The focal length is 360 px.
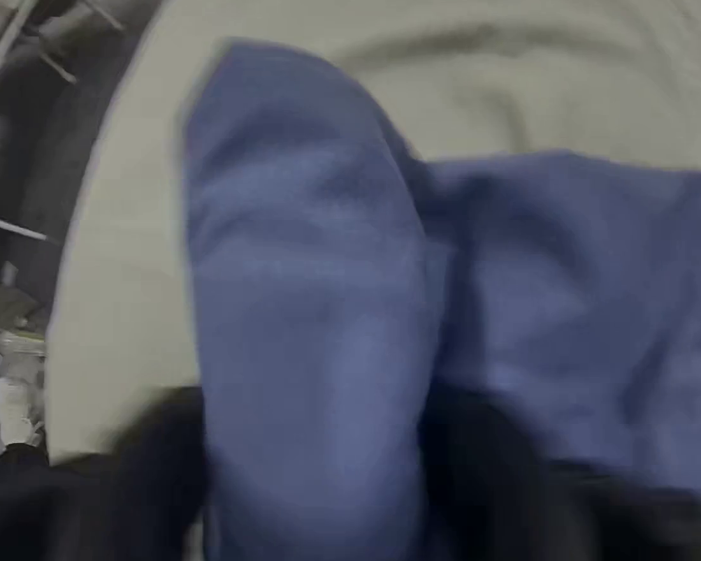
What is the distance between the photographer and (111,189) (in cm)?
18.6

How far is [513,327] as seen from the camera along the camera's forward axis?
0.450 ft

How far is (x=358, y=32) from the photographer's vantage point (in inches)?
6.51

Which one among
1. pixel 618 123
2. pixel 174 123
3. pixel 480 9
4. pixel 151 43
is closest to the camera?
pixel 618 123

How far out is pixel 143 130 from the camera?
0.19 metres

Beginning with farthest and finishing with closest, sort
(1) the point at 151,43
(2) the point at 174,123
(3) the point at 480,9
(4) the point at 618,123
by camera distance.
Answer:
(1) the point at 151,43, (2) the point at 174,123, (3) the point at 480,9, (4) the point at 618,123

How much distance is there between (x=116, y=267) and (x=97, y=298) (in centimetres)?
2.4

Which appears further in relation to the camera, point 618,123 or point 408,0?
point 408,0

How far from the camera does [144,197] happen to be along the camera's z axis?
17.9 centimetres

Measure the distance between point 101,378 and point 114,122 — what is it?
0.17 metres

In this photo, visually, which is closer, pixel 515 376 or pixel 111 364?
pixel 515 376

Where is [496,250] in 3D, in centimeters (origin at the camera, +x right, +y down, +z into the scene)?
(6.0, -1.1, 14.2)

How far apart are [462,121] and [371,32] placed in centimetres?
7.5

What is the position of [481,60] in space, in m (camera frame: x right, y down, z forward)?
(0.068, -0.106, 0.150)

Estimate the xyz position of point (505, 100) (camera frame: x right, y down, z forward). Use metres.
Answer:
(0.074, -0.080, 0.144)

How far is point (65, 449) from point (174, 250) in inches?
6.25

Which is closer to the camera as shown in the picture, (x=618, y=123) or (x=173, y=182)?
(x=618, y=123)

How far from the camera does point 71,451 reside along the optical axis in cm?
16.9

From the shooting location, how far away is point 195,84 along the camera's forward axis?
0.18 meters

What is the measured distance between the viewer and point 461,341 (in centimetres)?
14.2

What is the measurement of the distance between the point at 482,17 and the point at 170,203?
20.0 cm

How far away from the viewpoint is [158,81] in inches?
7.71

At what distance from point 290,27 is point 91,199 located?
0.17 meters
